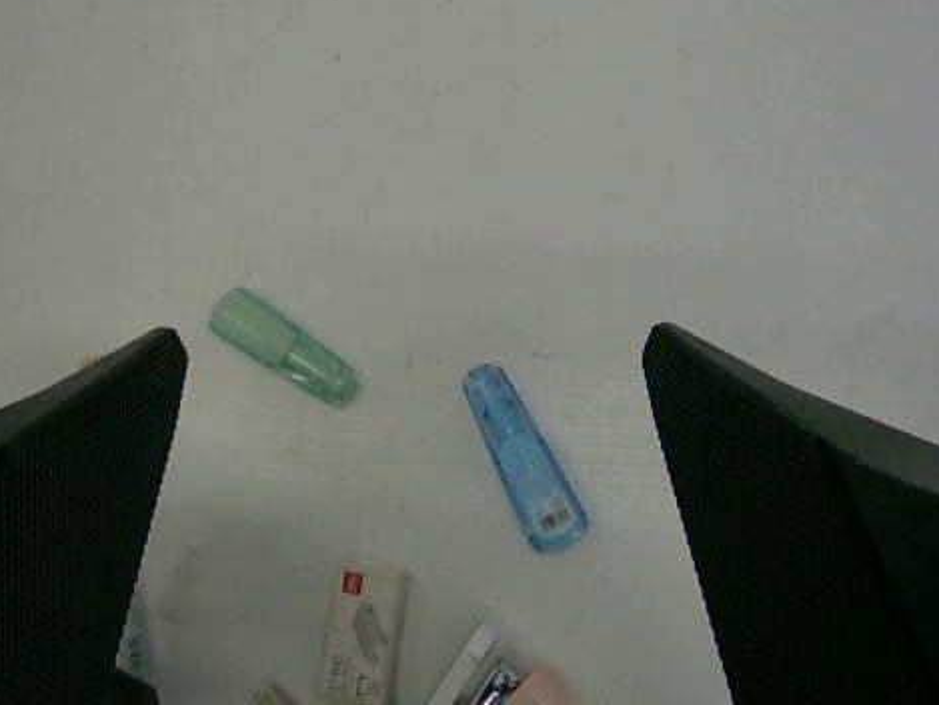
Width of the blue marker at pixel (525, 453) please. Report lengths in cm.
Looks like 2.5 cm.
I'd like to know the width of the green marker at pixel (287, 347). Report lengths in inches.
That'd be about 1.0 in.
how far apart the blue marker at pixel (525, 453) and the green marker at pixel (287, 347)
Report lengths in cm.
Looks like 12.5 cm.
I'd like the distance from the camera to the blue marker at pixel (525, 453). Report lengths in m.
0.340 m from the camera.
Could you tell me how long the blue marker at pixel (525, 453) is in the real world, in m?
Around 0.086 m long.
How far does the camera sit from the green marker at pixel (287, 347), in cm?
Roughly 38.4 cm.
